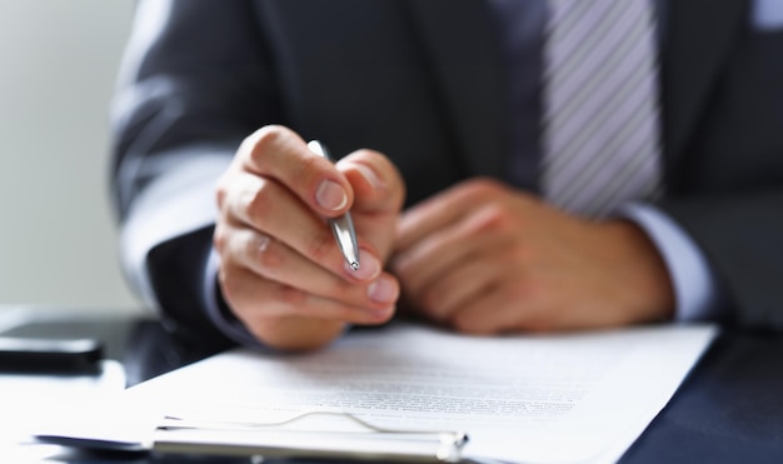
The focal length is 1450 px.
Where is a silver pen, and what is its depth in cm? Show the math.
Location: (340, 221)
Opposite edges: (315, 140), (355, 269)
Size in pixels = sqrt((355 - 315)^2 + (269 - 140)^2) = 135 px
True size: about 5.9 cm
Distance = focal length * true size / size in pixels = 1450 * 5.9 / 135 = 63.4 cm
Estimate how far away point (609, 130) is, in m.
0.893
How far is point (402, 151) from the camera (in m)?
0.920
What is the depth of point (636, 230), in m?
0.845
